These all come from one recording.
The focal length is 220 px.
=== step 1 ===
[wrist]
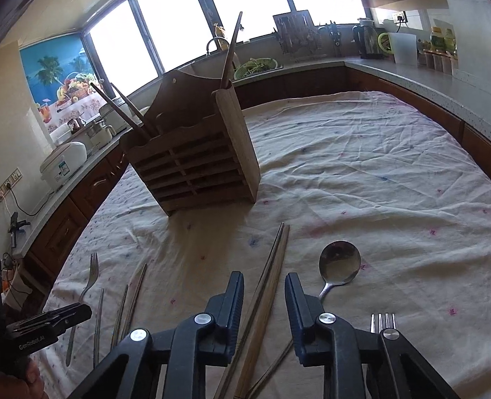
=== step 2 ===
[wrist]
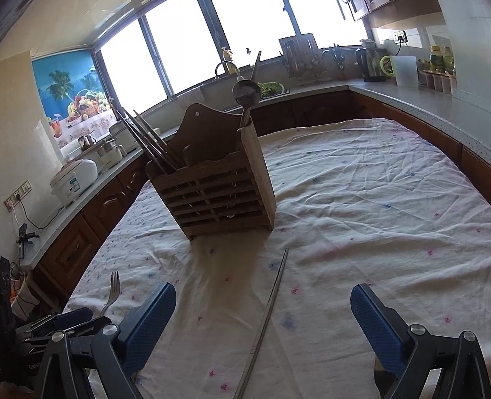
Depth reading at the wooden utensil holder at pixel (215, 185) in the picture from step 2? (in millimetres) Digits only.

263

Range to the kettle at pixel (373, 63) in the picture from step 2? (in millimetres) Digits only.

915

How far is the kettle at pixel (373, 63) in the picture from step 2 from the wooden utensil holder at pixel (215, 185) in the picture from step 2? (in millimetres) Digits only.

1289

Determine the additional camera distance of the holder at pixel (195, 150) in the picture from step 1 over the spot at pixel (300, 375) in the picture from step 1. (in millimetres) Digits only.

127

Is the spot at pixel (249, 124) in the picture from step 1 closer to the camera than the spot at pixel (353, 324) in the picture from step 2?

No

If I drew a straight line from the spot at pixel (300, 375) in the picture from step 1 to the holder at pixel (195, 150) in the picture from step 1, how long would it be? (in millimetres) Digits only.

229

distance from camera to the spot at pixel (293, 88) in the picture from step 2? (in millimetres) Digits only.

1338

